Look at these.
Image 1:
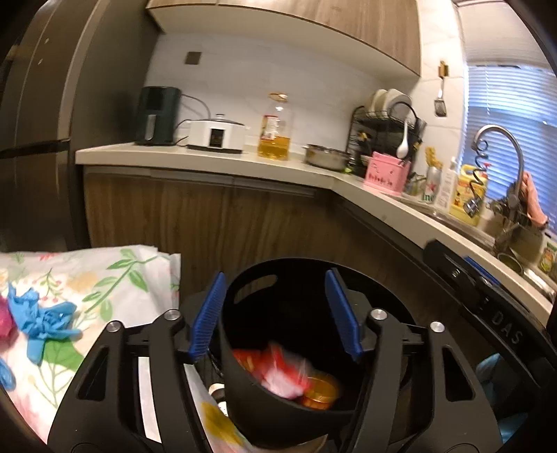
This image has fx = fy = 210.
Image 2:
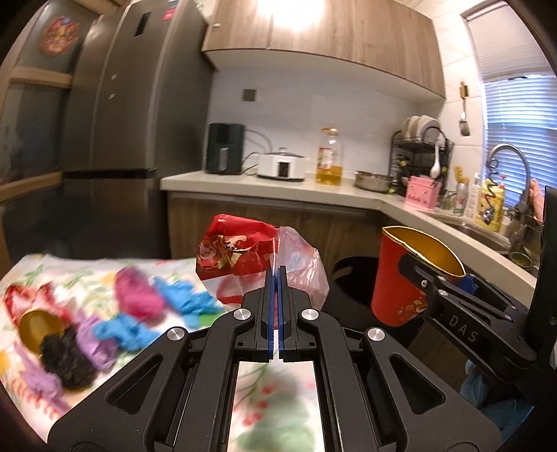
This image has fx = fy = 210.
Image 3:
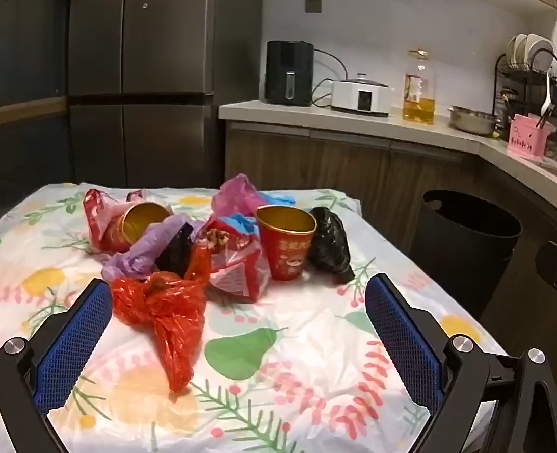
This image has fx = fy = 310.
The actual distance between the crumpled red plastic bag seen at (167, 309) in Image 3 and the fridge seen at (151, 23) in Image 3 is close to 41.1 inches.
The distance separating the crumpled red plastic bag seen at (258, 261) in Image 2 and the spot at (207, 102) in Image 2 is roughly 56.0 inches.
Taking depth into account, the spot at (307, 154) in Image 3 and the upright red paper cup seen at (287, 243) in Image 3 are 31.0 inches apart.
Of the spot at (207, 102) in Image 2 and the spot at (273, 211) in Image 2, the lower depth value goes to the spot at (273, 211) in Image 2.
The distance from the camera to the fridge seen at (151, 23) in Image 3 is 33.9 inches.
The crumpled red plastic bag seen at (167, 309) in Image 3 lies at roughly 10.4 inches from the camera.
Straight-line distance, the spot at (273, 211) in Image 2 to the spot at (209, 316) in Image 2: 24.1 inches.
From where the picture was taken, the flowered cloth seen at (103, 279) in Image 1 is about 9.9 inches away.
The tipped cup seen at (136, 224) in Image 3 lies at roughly 14.2 inches from the camera.
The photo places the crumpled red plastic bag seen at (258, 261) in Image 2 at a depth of 5.4 inches.
